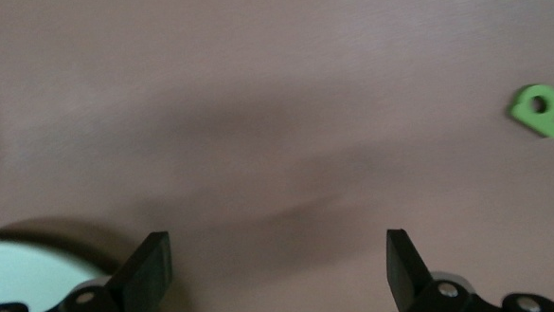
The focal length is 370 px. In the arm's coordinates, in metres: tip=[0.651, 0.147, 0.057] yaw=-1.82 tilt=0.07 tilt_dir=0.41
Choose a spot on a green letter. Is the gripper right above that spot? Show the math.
Green letter: at (538, 109)
Spot straight below the gripper: (288, 191)
Offset right in the image ≈ 0.154 m
Offset up in the image ≈ 0.048 m
Image right, in the arm's axes = (cos(yaw), sin(yaw)) = (cos(-1.82), sin(-1.82)) = (-0.247, -0.969)
Image up, in the arm's axes = (-sin(yaw), cos(yaw)) = (0.969, -0.247)
Move = offset right * image right + offset up * image up = 0.154 * (-0.247, -0.969) + 0.048 * (0.969, -0.247) = (0.008, -0.161) m
Goal = tip + move = (0.651, 0.147) + (0.008, -0.161) = (0.659, -0.014) m
Length of the move = sqrt(0.008^2 + (-0.161)^2) = 0.161 m
Lined up (within 0.02 m)? 0.161 >= 0.02, so no
